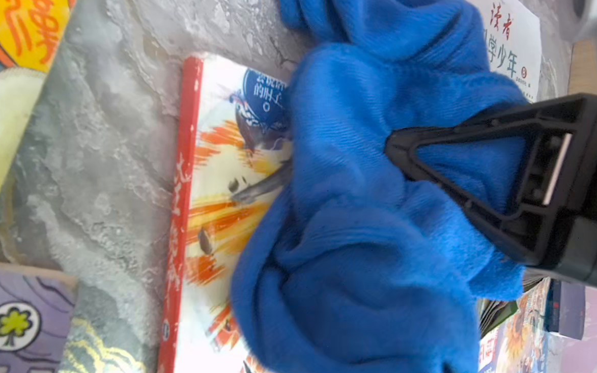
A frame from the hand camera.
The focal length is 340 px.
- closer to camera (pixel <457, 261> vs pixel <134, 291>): pixel <134, 291>
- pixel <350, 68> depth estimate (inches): 6.1
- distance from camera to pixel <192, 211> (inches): 4.8
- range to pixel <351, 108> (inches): 6.2
